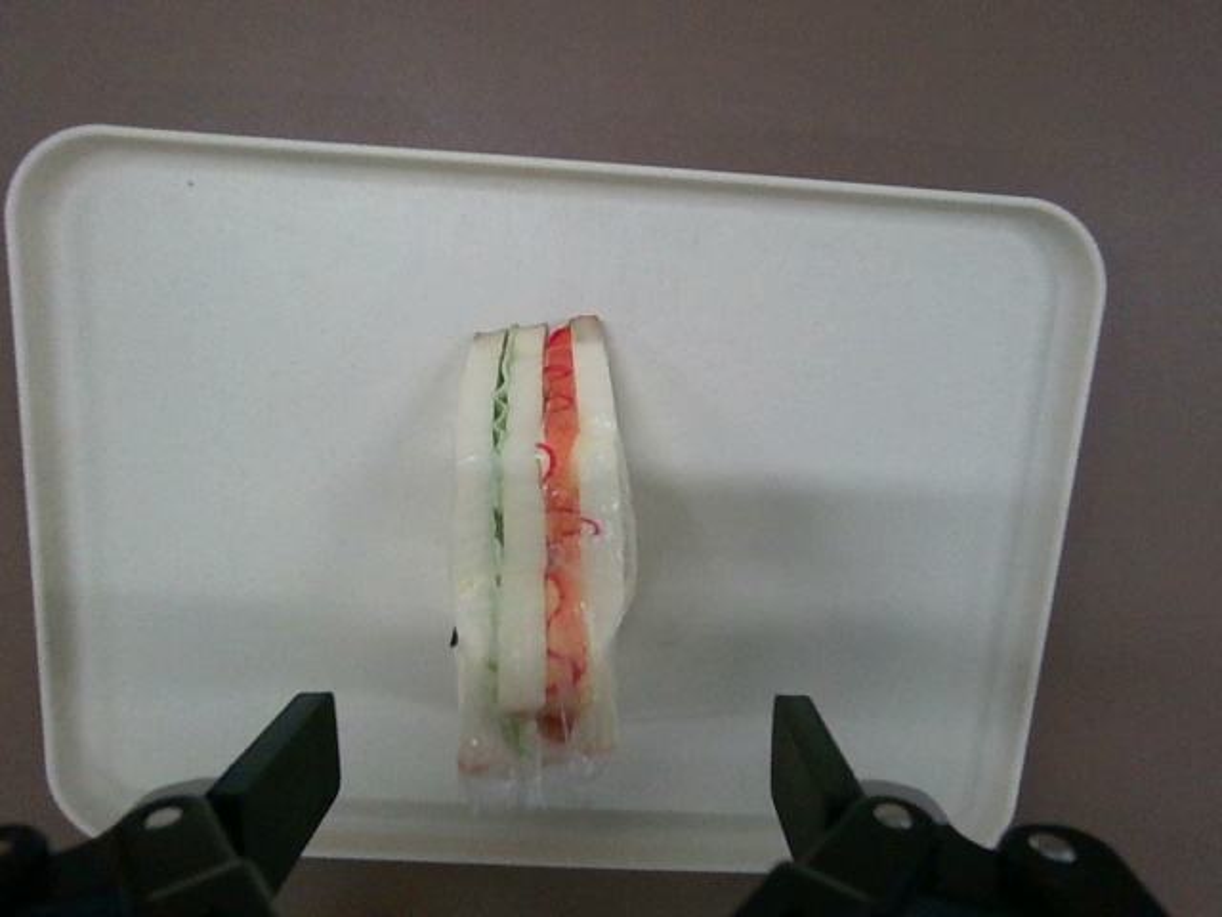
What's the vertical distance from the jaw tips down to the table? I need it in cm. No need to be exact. about 12 cm
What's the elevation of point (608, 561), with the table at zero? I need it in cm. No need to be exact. about 7 cm
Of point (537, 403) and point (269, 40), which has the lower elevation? point (269, 40)
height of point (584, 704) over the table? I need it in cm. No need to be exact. about 9 cm
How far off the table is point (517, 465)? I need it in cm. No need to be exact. about 6 cm
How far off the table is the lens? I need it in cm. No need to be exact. about 27 cm
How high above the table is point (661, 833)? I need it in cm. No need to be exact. about 0 cm
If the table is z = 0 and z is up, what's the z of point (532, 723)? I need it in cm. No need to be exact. about 9 cm
